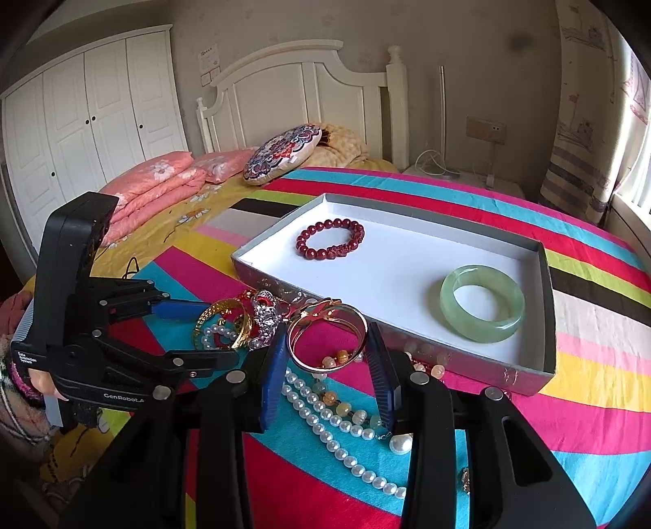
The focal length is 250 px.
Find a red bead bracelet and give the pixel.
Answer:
[330, 238]

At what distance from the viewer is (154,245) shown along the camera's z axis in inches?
28.84

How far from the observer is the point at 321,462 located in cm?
11.7

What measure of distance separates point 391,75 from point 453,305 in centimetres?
106.8

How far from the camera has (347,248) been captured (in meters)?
0.267

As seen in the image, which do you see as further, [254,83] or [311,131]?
[254,83]

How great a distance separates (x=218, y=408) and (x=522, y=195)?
1072 millimetres

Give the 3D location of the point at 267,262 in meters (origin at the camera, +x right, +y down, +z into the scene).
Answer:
(-0.067, -0.008, 0.276)

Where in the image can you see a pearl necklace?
(345,423)

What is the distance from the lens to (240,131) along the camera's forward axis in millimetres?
1438

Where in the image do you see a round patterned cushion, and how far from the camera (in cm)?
[280, 152], 85.9 cm

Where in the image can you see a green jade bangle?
(482, 301)

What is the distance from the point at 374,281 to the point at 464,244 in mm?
126

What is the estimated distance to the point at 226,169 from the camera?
1.220 meters

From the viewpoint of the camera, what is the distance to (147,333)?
0.691 feet

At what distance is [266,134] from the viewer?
1347 mm

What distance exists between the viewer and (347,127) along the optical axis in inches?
42.55

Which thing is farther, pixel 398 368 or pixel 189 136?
pixel 189 136

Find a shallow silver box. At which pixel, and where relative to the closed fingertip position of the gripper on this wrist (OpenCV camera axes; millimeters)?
(540, 309), offset (186, -1, 29)

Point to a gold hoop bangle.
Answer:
[222,309]

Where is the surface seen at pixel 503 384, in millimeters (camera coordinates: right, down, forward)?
(121, 79, 127)

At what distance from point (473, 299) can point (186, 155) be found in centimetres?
141.0

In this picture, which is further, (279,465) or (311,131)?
(311,131)
